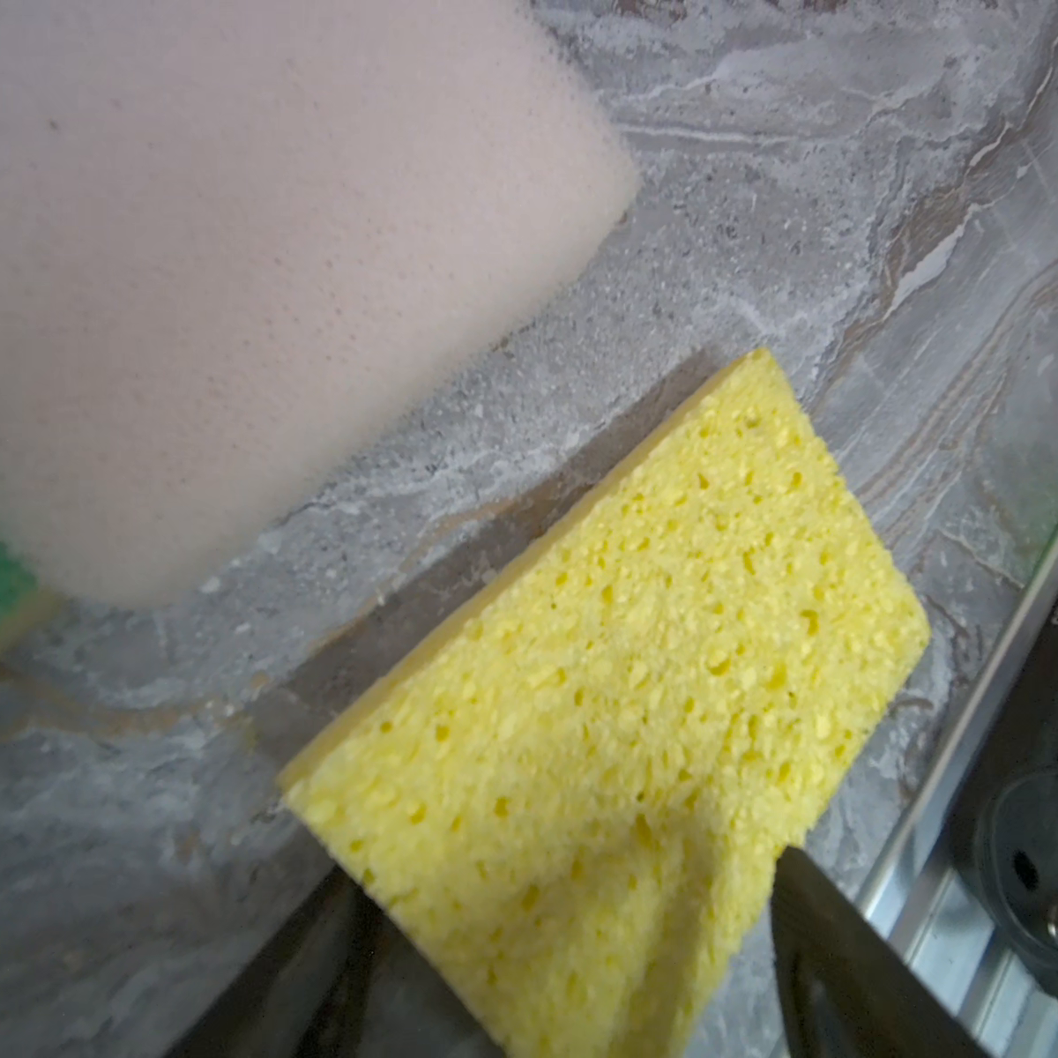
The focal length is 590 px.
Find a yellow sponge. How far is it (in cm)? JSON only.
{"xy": [571, 780], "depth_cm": 9.6}
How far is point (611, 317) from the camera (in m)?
0.132
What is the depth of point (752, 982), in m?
0.124
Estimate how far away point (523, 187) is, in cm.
9.6
